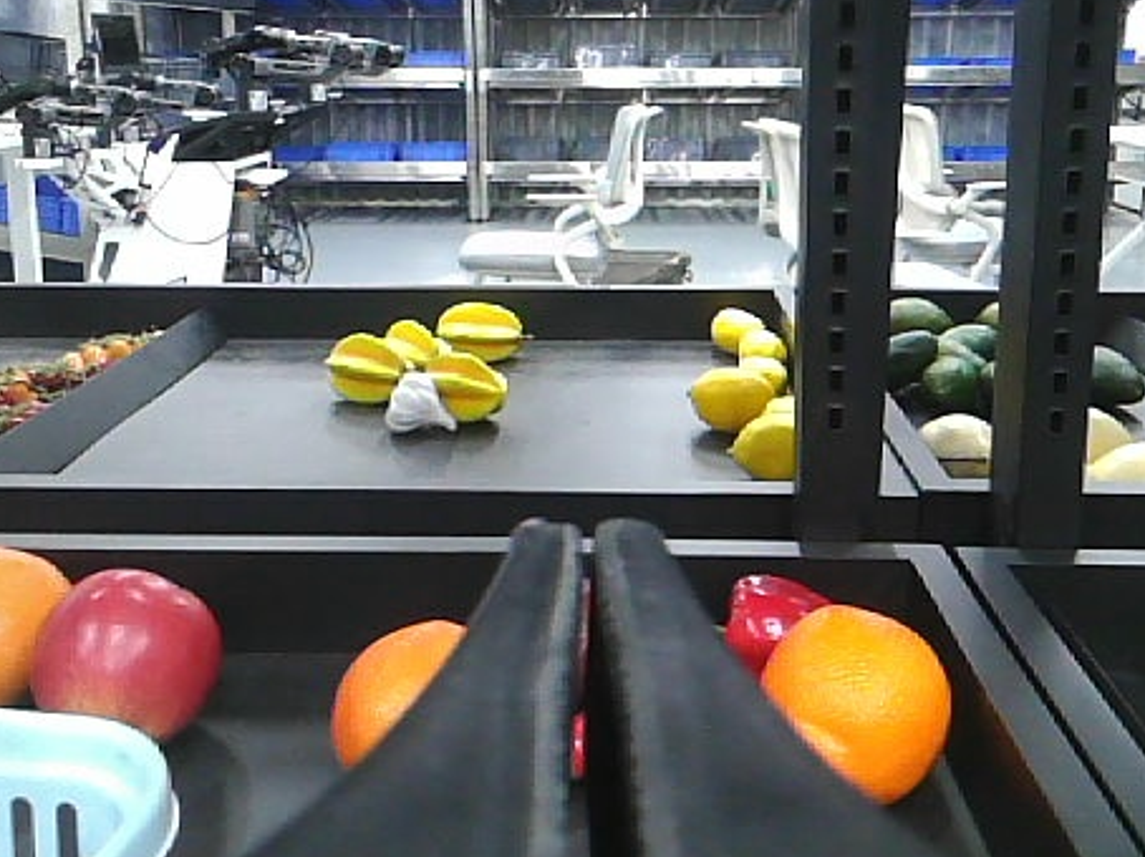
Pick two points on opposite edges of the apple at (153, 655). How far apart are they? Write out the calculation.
Physical size ≈ 9.0 cm
Endpoints: (47, 626), (217, 673)
Size in the image = √((217 - 47)² + (673 - 626)²) = 176 px
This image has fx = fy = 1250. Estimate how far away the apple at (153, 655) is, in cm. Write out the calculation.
Distance from the camera = focal length · physical size / size in the image = 1250 · 9.0 / 176 = 63.9 cm
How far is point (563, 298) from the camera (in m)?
1.540
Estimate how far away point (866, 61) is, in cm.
73.5
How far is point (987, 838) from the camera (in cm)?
59.7
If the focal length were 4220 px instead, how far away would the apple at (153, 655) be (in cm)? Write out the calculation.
Distance from the camera = focal length · physical size / size in the image = 4220 · 9.0 / 176 = 215.8 cm
